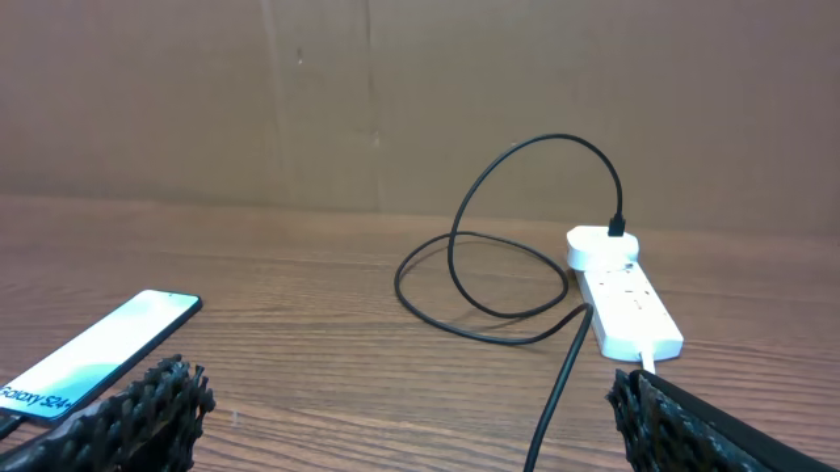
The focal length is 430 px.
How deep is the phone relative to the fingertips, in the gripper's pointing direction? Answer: About 18.5 cm.
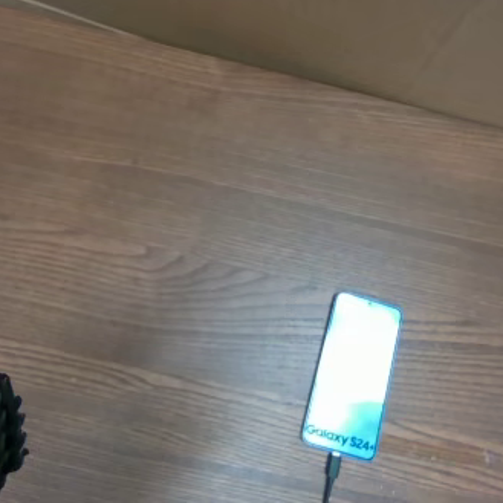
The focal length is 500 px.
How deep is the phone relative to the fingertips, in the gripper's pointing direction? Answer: About 30.1 cm.
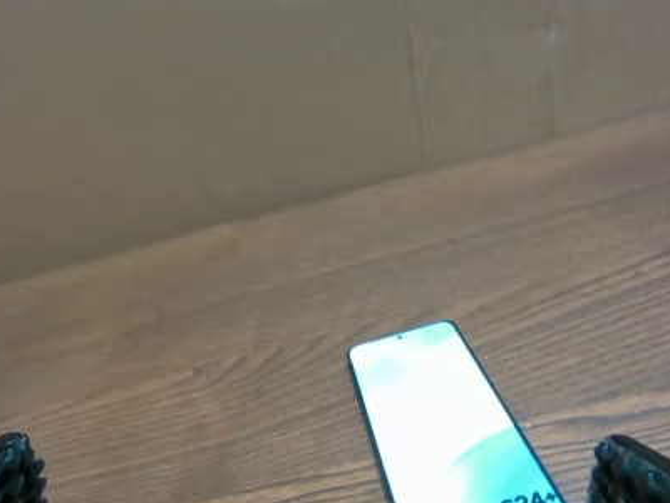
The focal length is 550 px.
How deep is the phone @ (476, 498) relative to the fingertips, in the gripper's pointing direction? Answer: About 11.1 cm.
